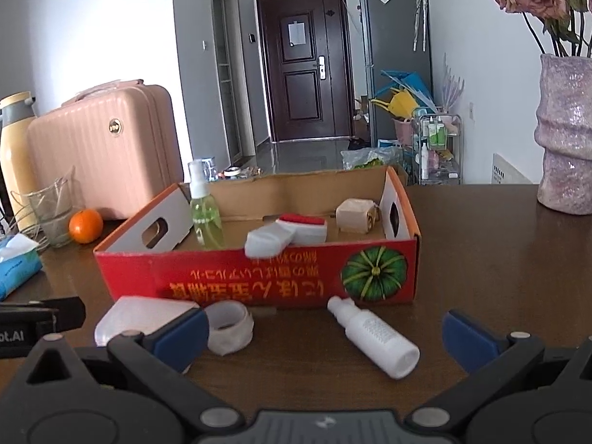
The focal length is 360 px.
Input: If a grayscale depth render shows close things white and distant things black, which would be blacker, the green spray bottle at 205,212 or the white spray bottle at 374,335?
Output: the green spray bottle
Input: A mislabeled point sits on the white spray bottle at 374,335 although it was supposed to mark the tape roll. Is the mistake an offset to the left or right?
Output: right
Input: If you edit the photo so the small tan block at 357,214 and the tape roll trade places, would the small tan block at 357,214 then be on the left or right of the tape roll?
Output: left
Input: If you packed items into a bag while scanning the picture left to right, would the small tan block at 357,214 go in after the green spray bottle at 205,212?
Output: yes
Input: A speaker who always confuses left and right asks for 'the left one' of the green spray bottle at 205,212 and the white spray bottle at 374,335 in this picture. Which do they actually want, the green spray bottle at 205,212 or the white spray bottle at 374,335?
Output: the white spray bottle
